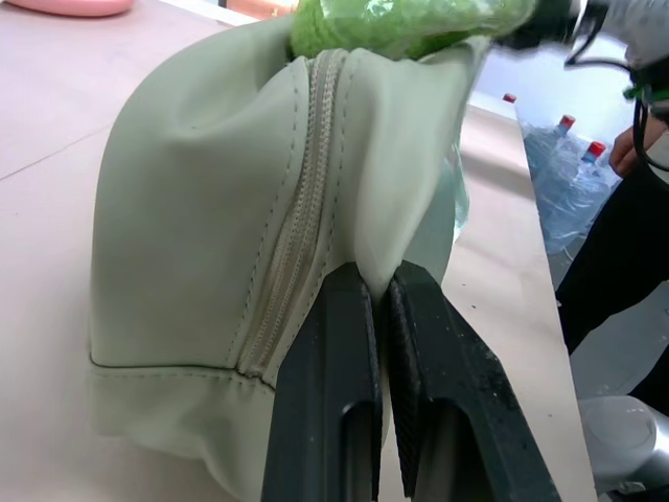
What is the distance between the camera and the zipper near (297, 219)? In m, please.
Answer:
0.094 m
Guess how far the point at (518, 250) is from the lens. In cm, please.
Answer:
34.6 cm
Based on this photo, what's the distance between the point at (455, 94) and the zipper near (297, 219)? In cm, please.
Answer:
5.4 cm
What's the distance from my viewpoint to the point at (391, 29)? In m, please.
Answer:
0.112 m
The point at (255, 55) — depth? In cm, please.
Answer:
11.3 cm
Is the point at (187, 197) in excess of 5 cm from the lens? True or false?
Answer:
True
